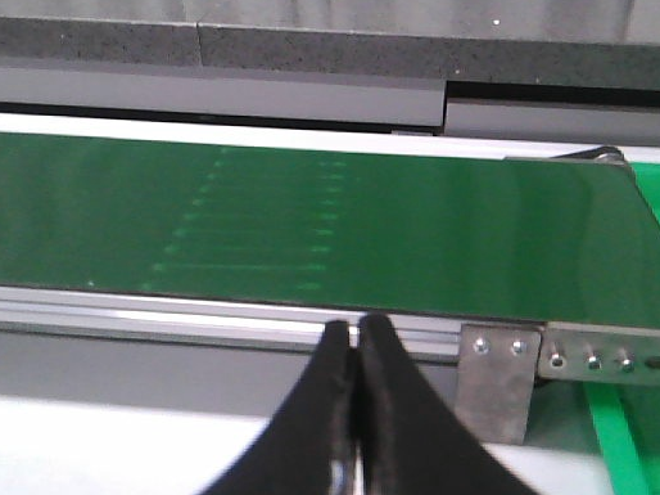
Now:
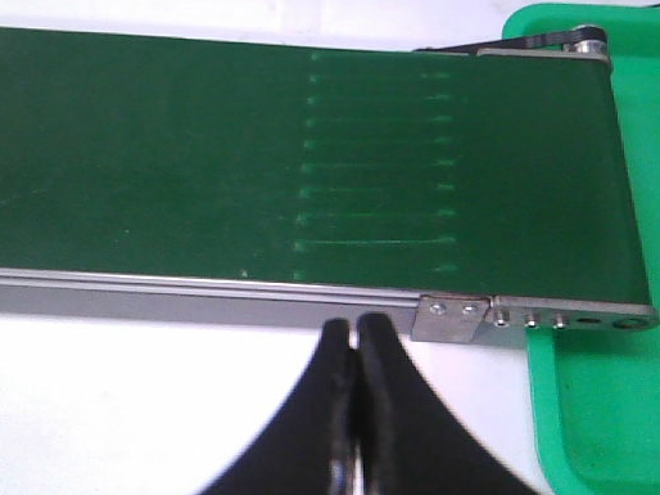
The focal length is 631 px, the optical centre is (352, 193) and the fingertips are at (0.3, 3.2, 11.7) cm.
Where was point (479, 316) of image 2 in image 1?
[531, 366]
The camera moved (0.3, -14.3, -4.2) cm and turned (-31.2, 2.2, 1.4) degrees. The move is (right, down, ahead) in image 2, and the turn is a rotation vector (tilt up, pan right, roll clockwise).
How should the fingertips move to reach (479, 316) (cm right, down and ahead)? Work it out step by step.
In image 1: (531, 366)
Lens distortion: small
With the camera's turn undone = (531, 366) rotated by (31.2, -2.2, -1.4) degrees = (505, 9)
Disparity in y = 9 − 316 = -307 px
Pixels from centre = 9 − 193 = -184 px
Depth = (focal length × move down − pixels from centre × move ahead) ÷ disparity = (631 × (-14.3) − (-184) × (-4.2)) ÷ (-307) = (-9023.3 − 772.8) ÷ (-307) = -9796.1 ÷ (-307) = 31.9 cm
Right of the camera = (x − centre x) × depth ÷ focal length = (479 − 352) × 31.9 ÷ 631 = 6.4 cm
Down from the camera = (y − centre y) × depth ÷ focal length = (316 − 193) × 31.9 ÷ 631 = 6.2 cm
Offset = (right, down, depth) − fingertips = (6.4, 6.2, 31.9) − (0.3, 3.2, 11.7) = (6.1, 3.0, 20.2) cm
If I closed now, would that point be between the fingertips? no
